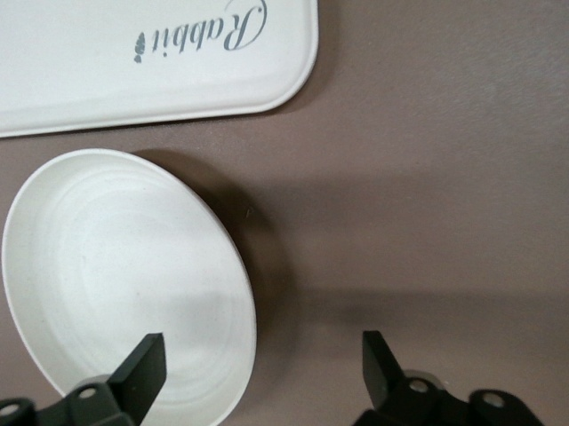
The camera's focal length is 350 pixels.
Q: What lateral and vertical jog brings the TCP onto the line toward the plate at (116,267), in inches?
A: 4.3 inches left and 0.5 inches up, then it's aligned.
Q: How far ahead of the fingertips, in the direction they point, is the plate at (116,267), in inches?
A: 3.2 inches.
